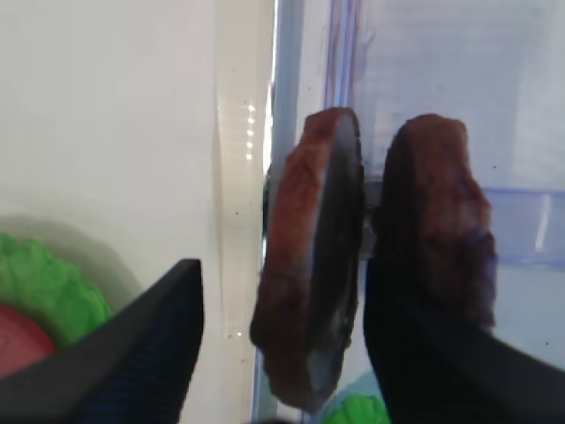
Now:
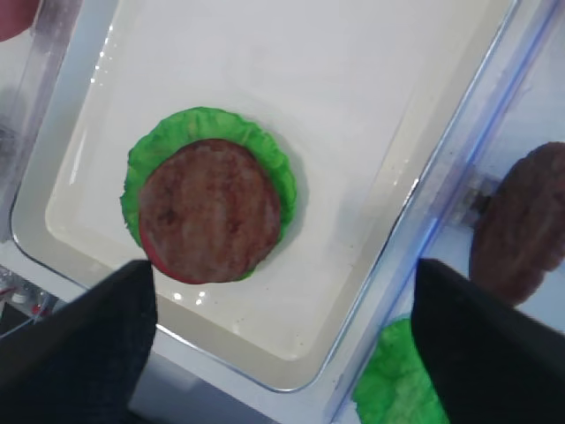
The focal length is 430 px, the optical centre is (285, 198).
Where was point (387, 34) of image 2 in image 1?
[146, 33]
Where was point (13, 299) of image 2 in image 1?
out of view
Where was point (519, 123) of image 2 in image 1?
[377, 91]
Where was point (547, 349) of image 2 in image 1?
on the gripper
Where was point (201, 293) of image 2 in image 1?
out of view
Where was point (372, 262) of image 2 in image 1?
hidden
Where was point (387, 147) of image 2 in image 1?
[218, 188]
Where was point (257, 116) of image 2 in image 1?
[24, 210]
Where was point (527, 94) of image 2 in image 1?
[371, 46]
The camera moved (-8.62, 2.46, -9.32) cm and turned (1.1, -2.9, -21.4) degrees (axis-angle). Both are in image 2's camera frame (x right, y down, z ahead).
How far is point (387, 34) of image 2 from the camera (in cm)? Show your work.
Same point in image 1: (146, 33)
Lens distortion: small
Corrected for the turn = (146, 33) rotated by (-1.1, 2.9, 21.4) degrees = (237, 9)
Disparity in x = 237 - 387 = -150 px
Pixels from centre = 237 - 285 = -48 px
Depth = (focal length · move right - pixels from centre · move ahead) / disparity = (430 · (-8.62) - (-48) · (-9.32)) / (-150) = (-3706.6 - 447.36) / (-150) = -4153.96 / (-150) = 27.7 cm
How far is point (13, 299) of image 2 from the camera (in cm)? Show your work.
Same point in image 1: out of view, so can't triangulate
Depth ≈ 35.6 cm
